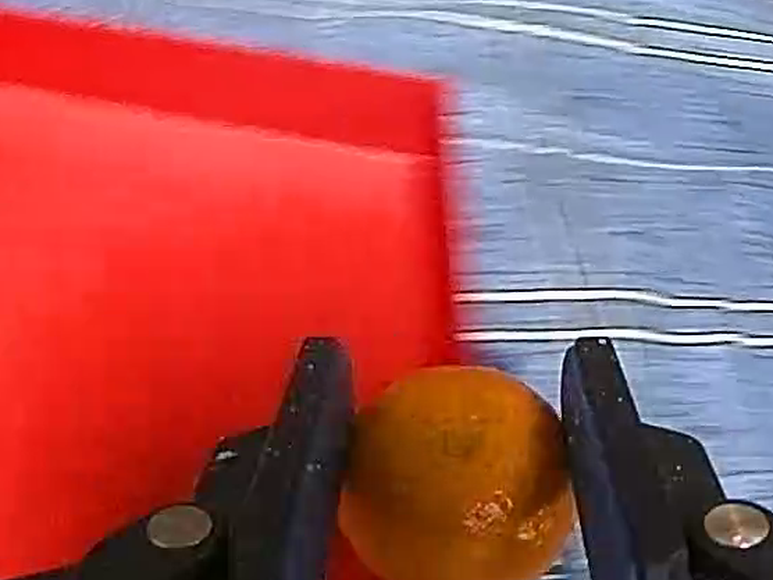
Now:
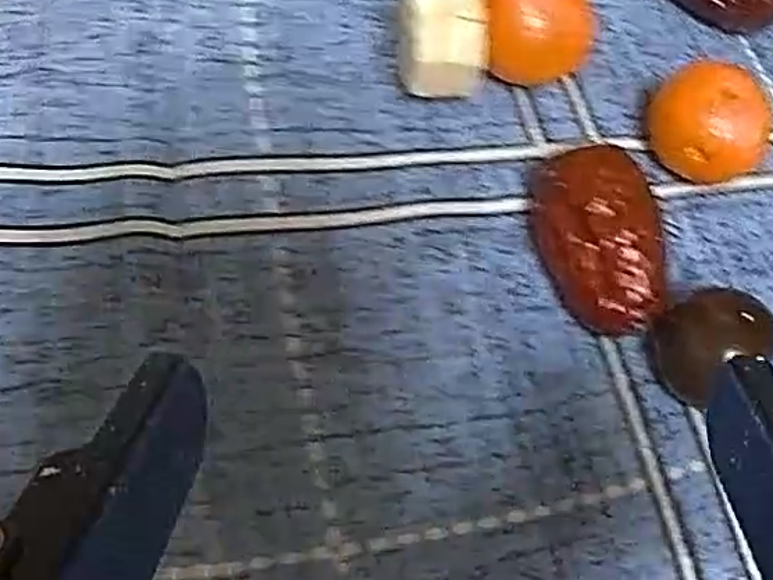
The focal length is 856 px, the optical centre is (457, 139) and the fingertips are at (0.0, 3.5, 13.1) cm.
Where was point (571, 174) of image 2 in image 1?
out of view
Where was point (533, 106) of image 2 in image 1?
out of view
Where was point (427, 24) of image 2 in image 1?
out of view
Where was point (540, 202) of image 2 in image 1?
out of view
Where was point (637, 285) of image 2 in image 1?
out of view
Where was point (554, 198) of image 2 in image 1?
out of view
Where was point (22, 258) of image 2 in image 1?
[659, 350]
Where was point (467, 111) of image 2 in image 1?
out of view
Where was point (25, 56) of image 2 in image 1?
[620, 222]
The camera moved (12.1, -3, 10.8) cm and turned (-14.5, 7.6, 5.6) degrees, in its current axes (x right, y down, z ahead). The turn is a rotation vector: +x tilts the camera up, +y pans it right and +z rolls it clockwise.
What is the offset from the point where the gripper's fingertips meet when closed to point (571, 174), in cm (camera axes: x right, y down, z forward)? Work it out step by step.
Same point in image 1: out of view, so can't triangulate
Depth by eye ≈ 19.1 cm
Right of the camera = (x - centre x) · depth / focal length = (571 - 457) · 19.1 / 856 = 2.5 cm
Down from the camera = (y - centre y) · depth / focal length = (174 - 139) · 19.1 / 856 = 0.8 cm
From the fingertips = (right, down, depth) - fingertips = (2.5, 0.8, 19.1) - (0.0, 3.5, 13.1) = (2.5, -2.7, 6.0) cm
Between the fingers? no
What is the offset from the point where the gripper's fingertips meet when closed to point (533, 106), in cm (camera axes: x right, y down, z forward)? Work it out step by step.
Same point in image 1: out of view, so can't triangulate
Depth by eye ≈ 22.4 cm
Right of the camera = (x - centre x) · depth / focal length = (533 - 457) · 22.4 / 856 = 2.0 cm
Down from the camera = (y - centre y) · depth / focal length = (106 - 139) · 22.4 / 856 = -0.9 cm
From the fingertips = (right, down, depth) - fingertips = (2.0, -0.9, 22.4) - (0.0, 3.5, 13.1) = (2.0, -4.4, 9.3) cm
Between the fingers? no
